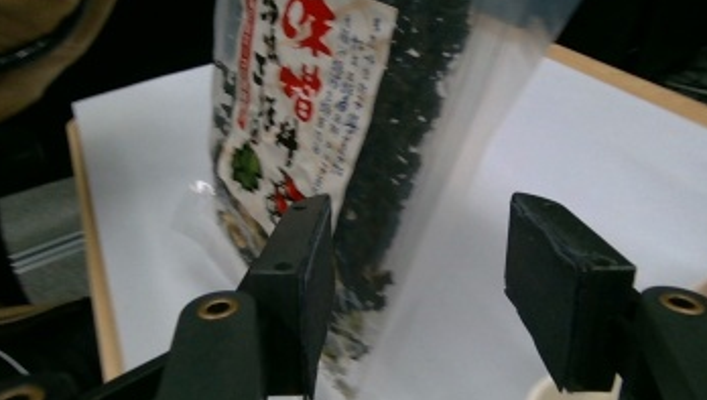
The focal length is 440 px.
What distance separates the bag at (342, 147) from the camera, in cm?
Around 18.6 cm.
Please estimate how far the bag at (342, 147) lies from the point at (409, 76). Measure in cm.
Around 4.4 cm.
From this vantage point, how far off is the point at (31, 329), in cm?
Around 38.6 cm.
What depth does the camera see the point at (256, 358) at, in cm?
Around 5.9 cm.
